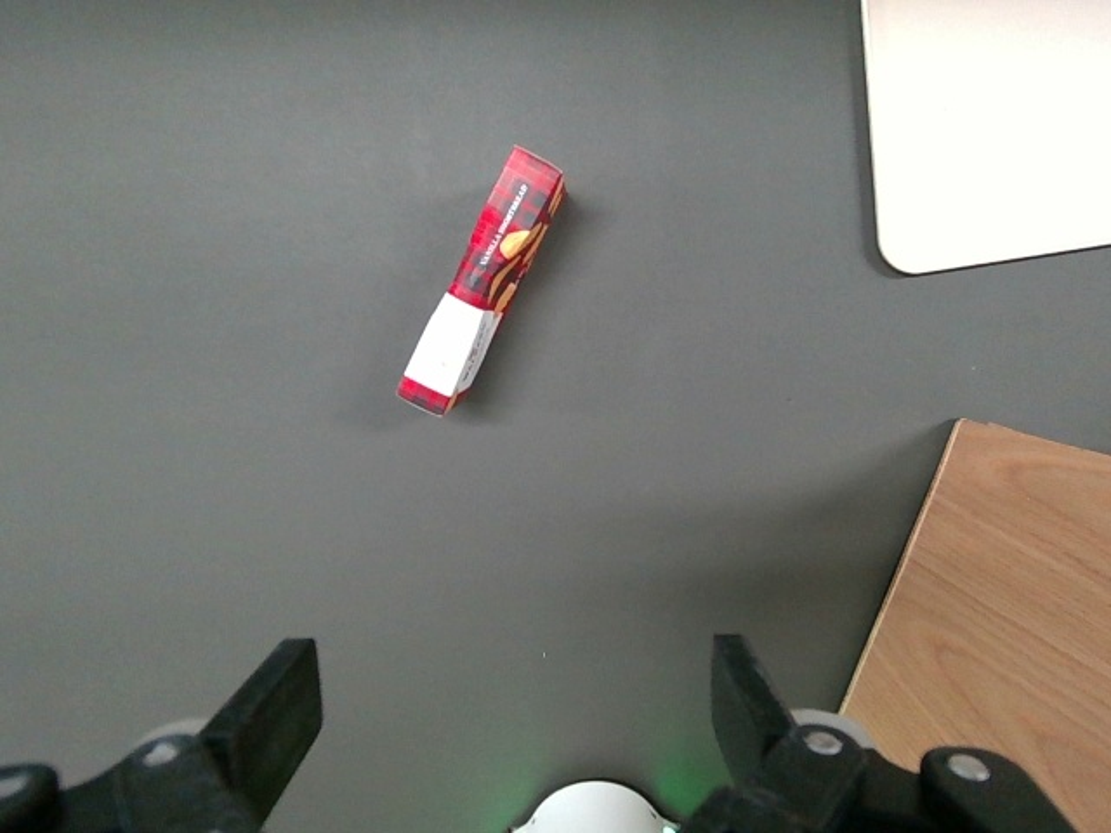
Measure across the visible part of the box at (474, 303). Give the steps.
True size ≈ 20.9 cm
Edge pixels: (424, 408), (544, 160)
Size in the image = √((544 − 424)² + (408 − 160)²) = 276 px
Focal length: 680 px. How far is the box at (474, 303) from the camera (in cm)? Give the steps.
Distance from the camera = focal length × true size ÷ size in the image = 680 × 20.9 ÷ 276 = 51.5 cm
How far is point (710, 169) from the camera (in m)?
0.591
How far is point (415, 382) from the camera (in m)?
0.524
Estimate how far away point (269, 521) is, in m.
0.654
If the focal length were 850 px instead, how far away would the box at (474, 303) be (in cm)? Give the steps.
Distance from the camera = focal length × true size ÷ size in the image = 850 × 20.9 ÷ 276 = 64.4 cm
